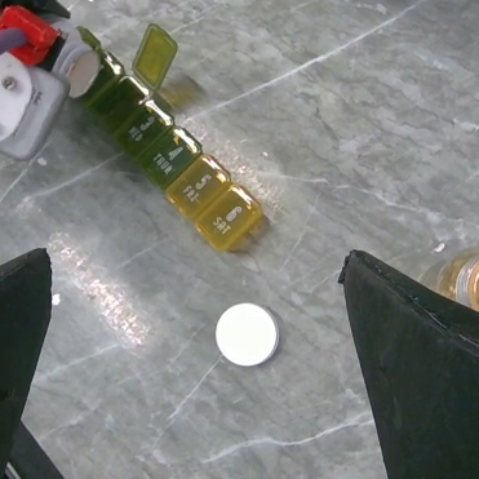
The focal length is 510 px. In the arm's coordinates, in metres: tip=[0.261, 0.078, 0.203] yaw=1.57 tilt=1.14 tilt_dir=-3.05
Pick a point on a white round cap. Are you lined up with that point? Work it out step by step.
White round cap: at (248, 328)
Where the gripper would land if lowered vertically: (270, 301)
Error right in the picture: about -0.014 m
Error up in the picture: about -0.017 m
Picture right, in the arm's axes = (cos(yaw), sin(yaw)) = (cos(1.57), sin(1.57)) = (0.001, 1.000)
Picture up, in the arm's axes = (-sin(yaw), cos(yaw)) = (-1.000, 0.001)
Move = error right * picture right + error up * picture up = -0.014 * (0.001, 1.000) + (-0.017) * (-1.000, 0.001) = (0.017, -0.014) m
Goal = tip + move = (0.261, 0.078) + (0.017, -0.014) = (0.278, 0.064) m
Distance to move = sqrt(0.017^2 + (-0.014)^2) = 0.022 m
Lined up (within 0.02 m)? 0.022 >= 0.02, so no
